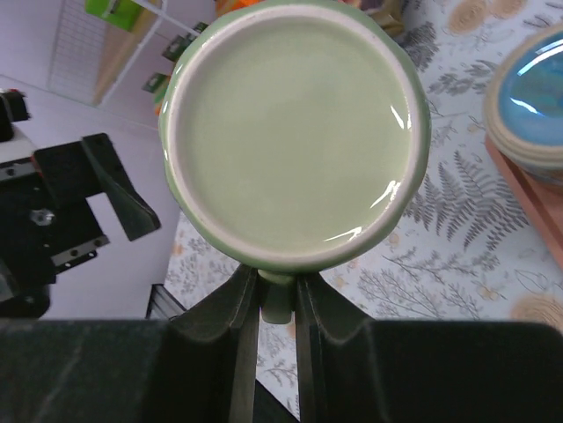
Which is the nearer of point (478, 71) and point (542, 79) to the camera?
point (542, 79)

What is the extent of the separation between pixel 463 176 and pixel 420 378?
0.361m

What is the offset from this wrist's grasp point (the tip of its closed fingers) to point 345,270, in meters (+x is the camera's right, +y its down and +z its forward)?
(0.082, 0.050, 0.289)

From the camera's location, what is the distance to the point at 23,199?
0.893 feet

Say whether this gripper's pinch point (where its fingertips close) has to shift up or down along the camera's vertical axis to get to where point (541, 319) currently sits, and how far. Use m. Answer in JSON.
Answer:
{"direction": "down", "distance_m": 0.066}

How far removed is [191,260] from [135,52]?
45.0 cm

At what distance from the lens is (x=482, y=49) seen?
348 millimetres

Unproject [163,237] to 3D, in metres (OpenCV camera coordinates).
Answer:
(-0.301, 0.056, 0.875)

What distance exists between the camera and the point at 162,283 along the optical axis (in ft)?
2.966

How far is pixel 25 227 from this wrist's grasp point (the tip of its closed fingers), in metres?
0.232

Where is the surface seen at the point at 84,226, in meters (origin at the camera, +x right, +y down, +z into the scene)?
(-0.171, 0.010, 0.298)

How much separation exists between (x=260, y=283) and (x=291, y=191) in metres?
0.036

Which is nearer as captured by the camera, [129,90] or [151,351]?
[151,351]

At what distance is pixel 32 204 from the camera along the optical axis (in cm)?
27.6

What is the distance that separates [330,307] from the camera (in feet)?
0.283

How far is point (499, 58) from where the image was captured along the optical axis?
334 millimetres

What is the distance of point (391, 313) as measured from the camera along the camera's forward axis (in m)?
0.382

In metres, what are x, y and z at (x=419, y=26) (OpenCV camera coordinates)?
(0.164, -0.225, 0.408)

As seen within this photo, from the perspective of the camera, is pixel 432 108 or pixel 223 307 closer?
pixel 223 307

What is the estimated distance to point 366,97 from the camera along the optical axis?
0.093 metres

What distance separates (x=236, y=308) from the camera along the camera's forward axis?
0.086 metres

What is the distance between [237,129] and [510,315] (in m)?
0.311

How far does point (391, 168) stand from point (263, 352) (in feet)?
1.631

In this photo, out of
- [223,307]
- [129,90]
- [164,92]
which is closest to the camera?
[223,307]

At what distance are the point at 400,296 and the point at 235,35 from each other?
346 millimetres

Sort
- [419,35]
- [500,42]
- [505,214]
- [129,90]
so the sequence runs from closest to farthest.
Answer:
[505,214]
[500,42]
[419,35]
[129,90]

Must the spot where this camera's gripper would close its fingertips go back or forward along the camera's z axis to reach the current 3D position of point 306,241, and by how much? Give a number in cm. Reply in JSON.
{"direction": "back", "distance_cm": 5.1}
